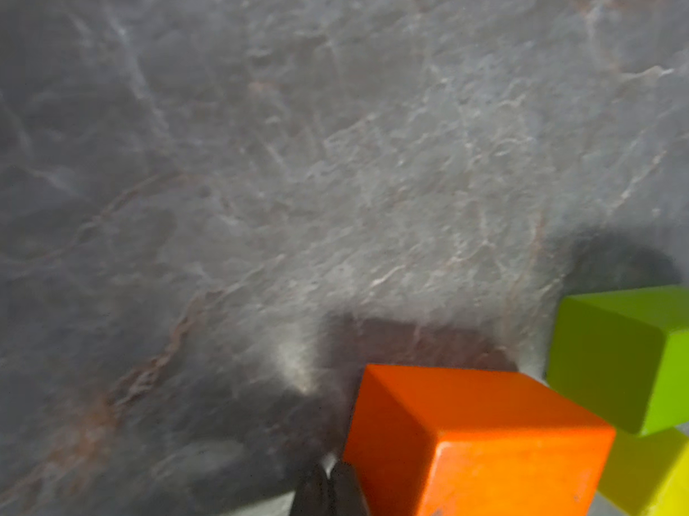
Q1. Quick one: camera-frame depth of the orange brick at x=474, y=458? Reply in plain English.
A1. The picture puts the orange brick at x=474, y=458 at a depth of 7.6cm.

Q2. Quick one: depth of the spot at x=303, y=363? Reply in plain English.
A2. The picture puts the spot at x=303, y=363 at a depth of 9.0cm.

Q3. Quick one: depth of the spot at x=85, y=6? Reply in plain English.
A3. The picture puts the spot at x=85, y=6 at a depth of 6.0cm.

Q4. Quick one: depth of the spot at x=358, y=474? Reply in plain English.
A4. The picture puts the spot at x=358, y=474 at a depth of 9.0cm.

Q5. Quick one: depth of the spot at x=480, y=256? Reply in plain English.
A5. The picture puts the spot at x=480, y=256 at a depth of 10.7cm.

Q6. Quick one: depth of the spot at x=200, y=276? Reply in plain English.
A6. The picture puts the spot at x=200, y=276 at a depth of 7.6cm.

